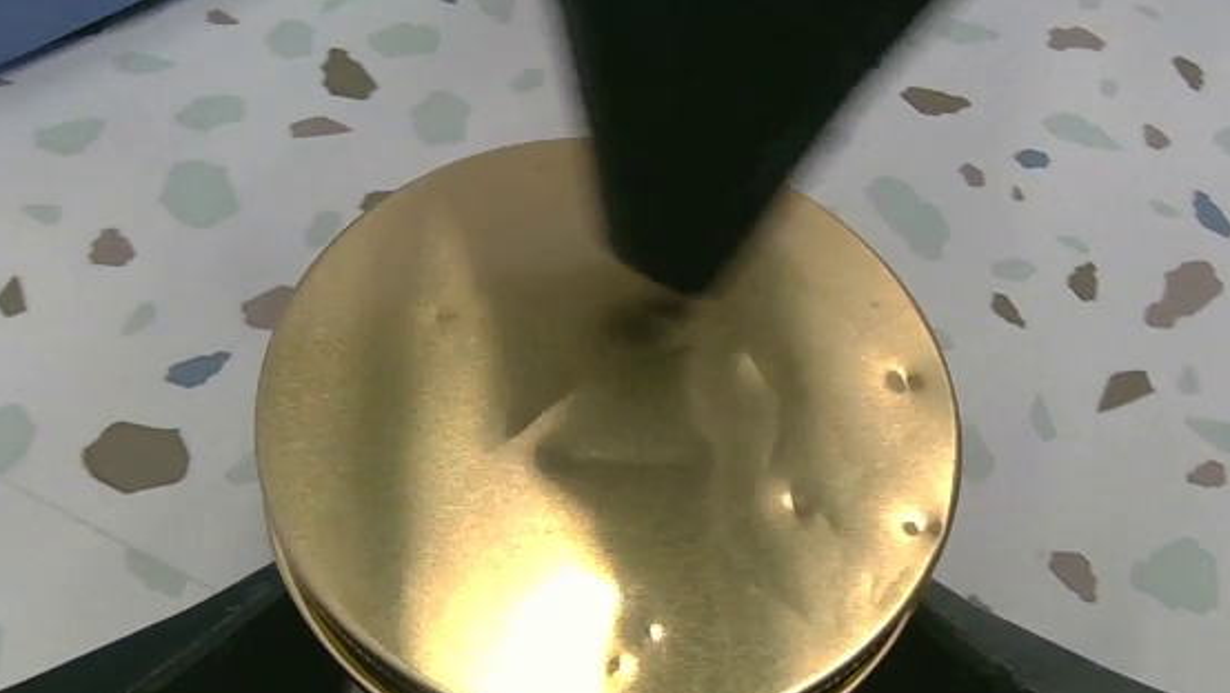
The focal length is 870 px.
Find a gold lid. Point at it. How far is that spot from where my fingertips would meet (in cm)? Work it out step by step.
Where the fingertips would meet: pixel (596, 557), depth: about 14.8 cm
Gold lid: pixel (613, 523), depth: about 9.0 cm
Ahead = object depth - fingertip depth = 9.0 - 14.8 = -5.8 cm
Right of the fingertips: about 0.5 cm
Down from the fingertips: about -1.3 cm
Straight-line distance = sqrt(ahead^2 + right^2 + down^2) = sqrt((-5.8)^2 + 0.5^2 + (-1.3)^2) = 6.0 cm
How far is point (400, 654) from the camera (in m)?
0.082
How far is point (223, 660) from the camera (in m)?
0.097
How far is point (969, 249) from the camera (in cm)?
21.1
